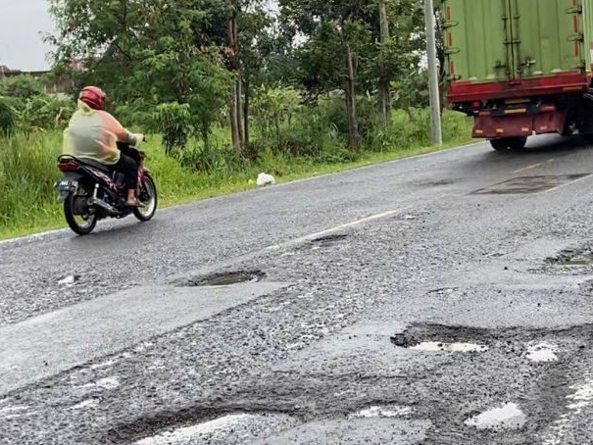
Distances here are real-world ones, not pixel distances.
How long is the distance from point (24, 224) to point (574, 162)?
7983mm

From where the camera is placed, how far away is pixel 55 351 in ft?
17.5

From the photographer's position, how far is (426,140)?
2840cm

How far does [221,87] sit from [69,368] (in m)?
14.6

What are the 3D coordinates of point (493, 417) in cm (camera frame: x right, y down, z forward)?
(71, 70, 379)

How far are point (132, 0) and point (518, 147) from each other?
7711mm

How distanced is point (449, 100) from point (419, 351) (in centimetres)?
1499

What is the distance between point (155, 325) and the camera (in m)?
5.79

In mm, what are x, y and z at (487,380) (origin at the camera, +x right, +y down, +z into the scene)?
(775, 641, 4270)

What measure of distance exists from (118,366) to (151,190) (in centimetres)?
716

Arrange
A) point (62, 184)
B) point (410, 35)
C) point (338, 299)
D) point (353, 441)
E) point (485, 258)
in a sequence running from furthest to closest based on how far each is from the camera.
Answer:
point (410, 35), point (62, 184), point (485, 258), point (338, 299), point (353, 441)

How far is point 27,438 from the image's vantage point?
12.8 ft

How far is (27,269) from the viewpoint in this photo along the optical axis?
842 cm

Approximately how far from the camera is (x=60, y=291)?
7205 mm

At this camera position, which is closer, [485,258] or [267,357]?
[267,357]

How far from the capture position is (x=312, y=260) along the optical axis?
7798 mm

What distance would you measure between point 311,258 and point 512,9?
11.5 metres

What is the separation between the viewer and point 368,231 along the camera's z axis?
30.3 feet

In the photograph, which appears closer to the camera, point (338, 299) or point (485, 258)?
point (338, 299)

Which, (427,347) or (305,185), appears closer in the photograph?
(427,347)

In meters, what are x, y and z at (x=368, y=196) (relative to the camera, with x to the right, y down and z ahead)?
(0.86, -0.31, 12.76)

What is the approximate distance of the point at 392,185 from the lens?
14156 millimetres

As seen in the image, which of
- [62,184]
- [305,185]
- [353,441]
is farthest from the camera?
[305,185]
